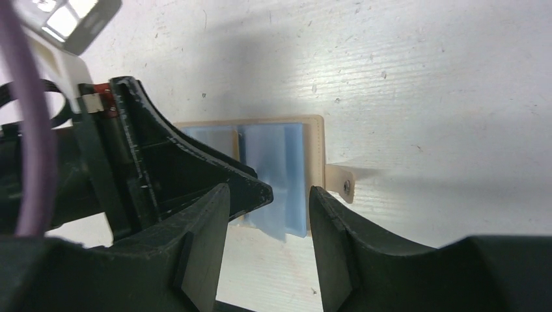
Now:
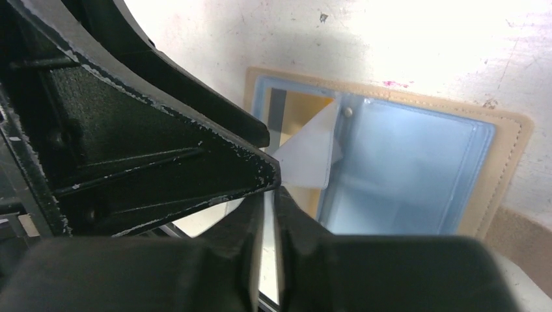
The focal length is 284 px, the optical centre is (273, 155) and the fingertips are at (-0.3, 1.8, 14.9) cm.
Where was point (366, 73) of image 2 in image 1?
[240, 113]
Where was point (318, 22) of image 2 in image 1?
[202, 98]
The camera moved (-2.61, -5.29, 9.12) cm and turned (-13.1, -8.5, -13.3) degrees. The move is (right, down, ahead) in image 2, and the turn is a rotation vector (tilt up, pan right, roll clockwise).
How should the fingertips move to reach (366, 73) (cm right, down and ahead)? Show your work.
In image 1: (240, 113)
Lens distortion: small
Without the rotation = (240, 113) rotated by (13.1, 8.5, 13.3) degrees = (300, 42)
Shift in x = 300 - 366 = -66 px
Pixels from centre = 300 - 273 = 27 px
Depth = (focal length × move right - pixels from centre × move ahead) / shift = (284 × (-2.61) - 27 × 9.12) / (-66) = (-741.24 - 246.24) / (-66) = -987.48 / (-66) = 15.0 cm
Right of the camera = (x - centre x) × depth / focal length = (366 - 273) × 15.0 / 284 = 4.9 cm
Down from the camera = (y - centre y) × depth / focal length = (73 - 155) × 15.0 / 284 = -4.3 cm
Offset = (right, down, depth) - fingertips = (4.9, -4.3, 15.0) - (-0.3, 1.8, 14.9) = (5.2, -6.1, 0.1) cm
Would closing now pinch that exact spot? no
